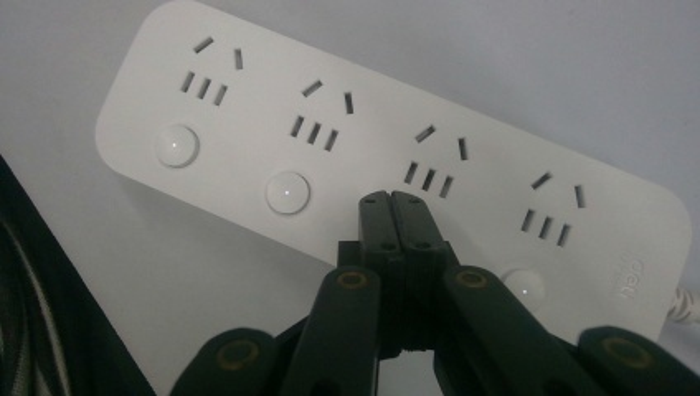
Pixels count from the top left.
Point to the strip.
(248, 124)
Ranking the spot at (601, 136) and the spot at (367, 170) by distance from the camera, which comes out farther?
spot at (601, 136)
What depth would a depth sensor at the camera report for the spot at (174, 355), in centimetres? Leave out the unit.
14.9
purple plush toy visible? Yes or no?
No
